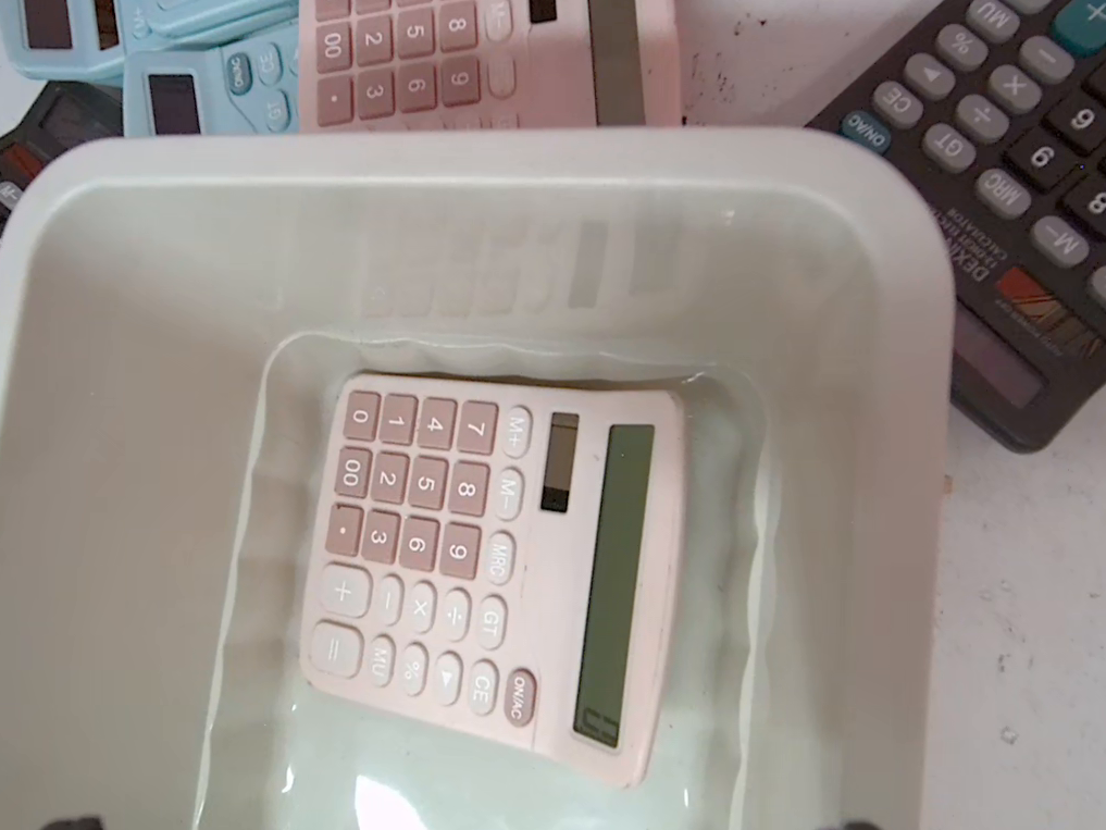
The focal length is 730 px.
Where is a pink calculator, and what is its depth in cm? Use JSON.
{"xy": [511, 28], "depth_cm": 28.5}
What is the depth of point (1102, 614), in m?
0.234
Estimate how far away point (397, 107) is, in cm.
29.0
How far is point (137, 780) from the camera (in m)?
0.234
